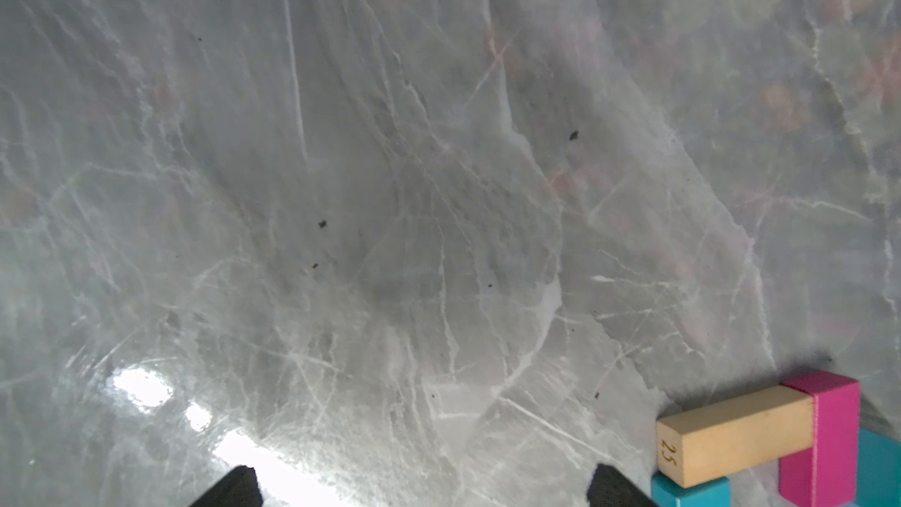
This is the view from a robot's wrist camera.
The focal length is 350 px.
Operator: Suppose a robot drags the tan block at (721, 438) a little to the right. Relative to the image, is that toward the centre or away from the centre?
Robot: away from the centre
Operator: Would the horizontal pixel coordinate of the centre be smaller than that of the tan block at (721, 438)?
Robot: yes
